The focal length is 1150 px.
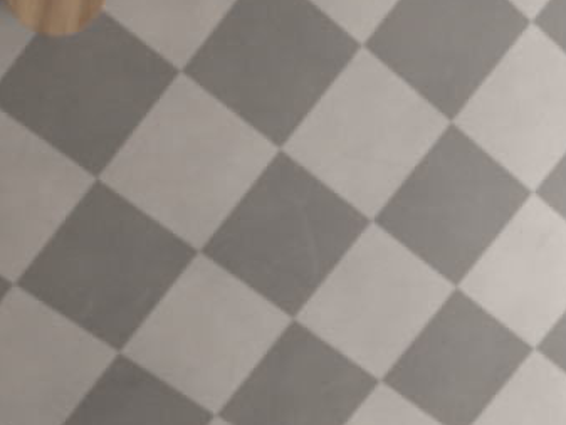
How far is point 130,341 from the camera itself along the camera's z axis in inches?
17.29

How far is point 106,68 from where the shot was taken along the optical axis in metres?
0.41

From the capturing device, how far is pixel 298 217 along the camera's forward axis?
0.45 m

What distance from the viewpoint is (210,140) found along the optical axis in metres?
0.42

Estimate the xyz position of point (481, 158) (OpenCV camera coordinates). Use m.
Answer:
(0.079, -0.022, 0.461)

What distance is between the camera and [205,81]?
1.369 ft

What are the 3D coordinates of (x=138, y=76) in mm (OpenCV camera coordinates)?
(-52, -49, 409)

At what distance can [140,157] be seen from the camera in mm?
418

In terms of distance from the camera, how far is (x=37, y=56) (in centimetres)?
39.6

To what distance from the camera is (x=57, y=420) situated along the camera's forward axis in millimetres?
440

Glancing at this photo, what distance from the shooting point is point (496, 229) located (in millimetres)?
473
